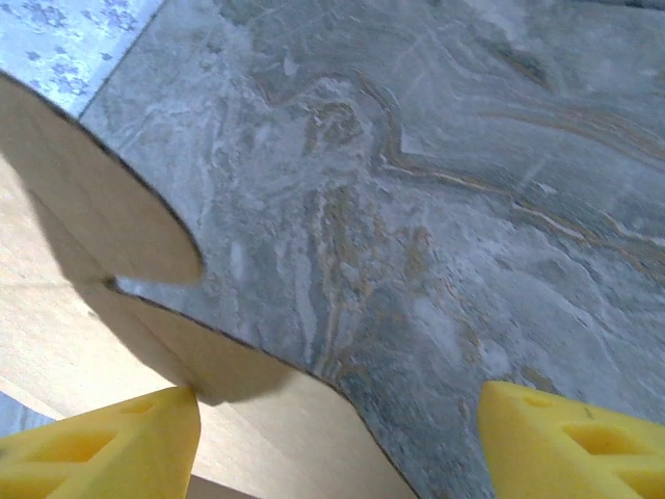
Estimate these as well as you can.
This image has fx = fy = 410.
| the surface at (x=217, y=100) depth from viewpoint | 39.4 centimetres. |
| Euclidean the surface at (x=515, y=448)–the surface at (x=36, y=452) | 8.4 centimetres. |
| the surface at (x=188, y=411) distance from viewpoint | 8.9 centimetres. |
| sensor-to-surface at (x=515, y=448) distance | 7.7 centimetres. |
| straight-line distance the surface at (x=188, y=411) to the surface at (x=217, y=100) | 36.4 centimetres. |
